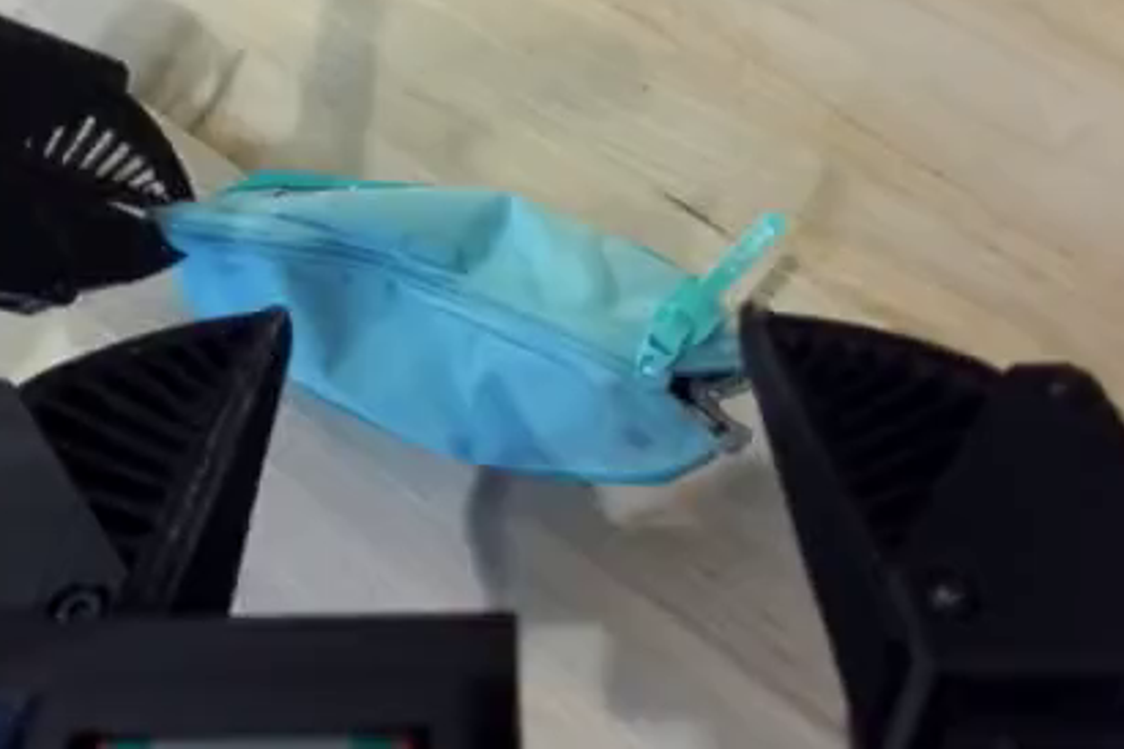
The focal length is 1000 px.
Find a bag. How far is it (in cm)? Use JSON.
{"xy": [433, 312], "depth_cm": 35.0}
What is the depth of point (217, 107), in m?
0.457
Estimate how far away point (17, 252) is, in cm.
31.1
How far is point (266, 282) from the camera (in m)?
0.345
